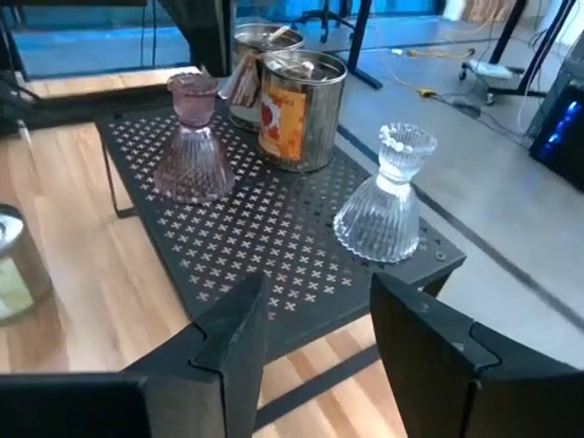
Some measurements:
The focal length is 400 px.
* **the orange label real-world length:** 0.06 m
